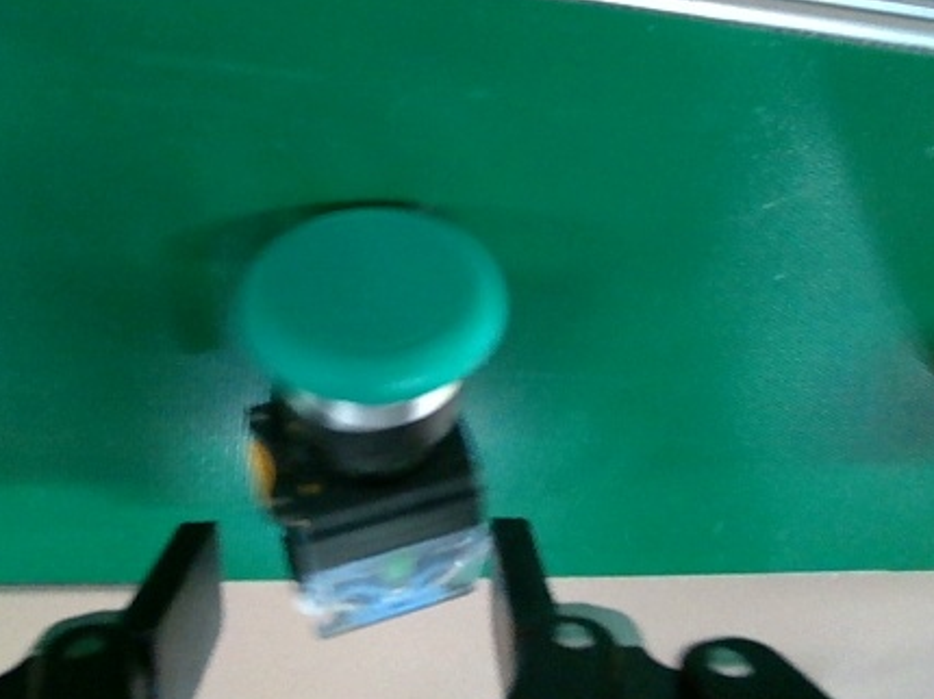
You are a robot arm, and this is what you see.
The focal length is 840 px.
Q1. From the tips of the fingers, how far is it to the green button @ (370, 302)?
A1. approximately 2.5 in

